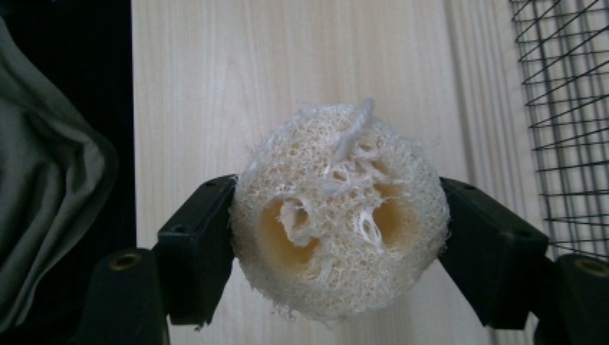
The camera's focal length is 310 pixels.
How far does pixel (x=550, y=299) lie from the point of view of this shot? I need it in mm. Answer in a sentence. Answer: The distance from the camera to pixel (x=550, y=299) comes out to 62 millimeters.
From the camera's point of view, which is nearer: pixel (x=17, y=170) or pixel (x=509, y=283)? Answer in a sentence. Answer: Between pixel (x=17, y=170) and pixel (x=509, y=283), the lens is nearest to pixel (x=509, y=283).
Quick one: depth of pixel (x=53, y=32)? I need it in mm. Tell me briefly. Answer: The camera sees pixel (x=53, y=32) at a depth of 302 millimeters.
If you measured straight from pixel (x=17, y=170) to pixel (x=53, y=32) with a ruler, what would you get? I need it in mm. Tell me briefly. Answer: The 3D distance between pixel (x=17, y=170) and pixel (x=53, y=32) comes to 138 millimeters.
